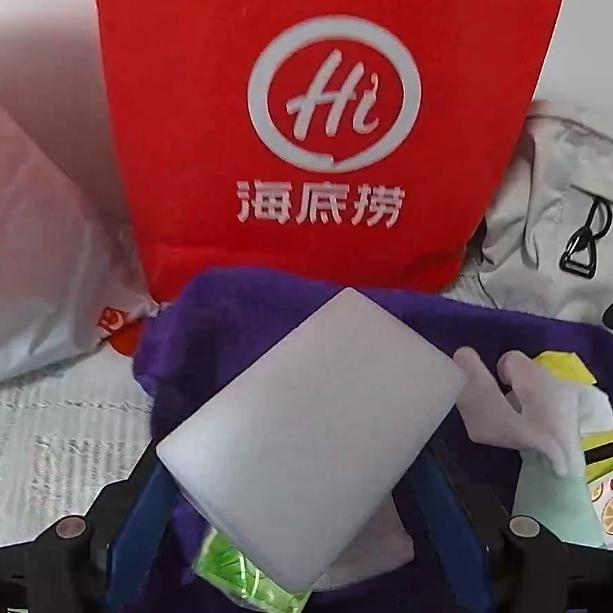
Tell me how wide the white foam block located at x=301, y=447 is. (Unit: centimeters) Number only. 4.8
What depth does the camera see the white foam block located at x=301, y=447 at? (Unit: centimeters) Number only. 10.0
